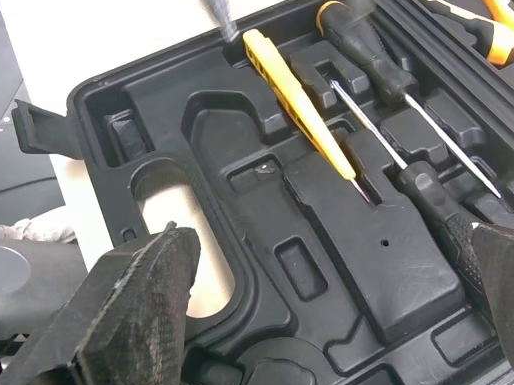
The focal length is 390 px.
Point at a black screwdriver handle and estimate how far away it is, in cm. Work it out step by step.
Position in the image: (449, 220)
Endpoints: (438, 244), (476, 219)
Apparent span = √((476 - 438)² + (244 - 219)²) = 45 px
Actual span ≈ 1.9 cm
Distance from the camera = focal length × actual span / apparent span = 390 × 1.9 / 45 = 16.5 cm
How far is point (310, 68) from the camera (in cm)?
21.8
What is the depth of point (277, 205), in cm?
18.6
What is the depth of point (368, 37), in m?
0.217
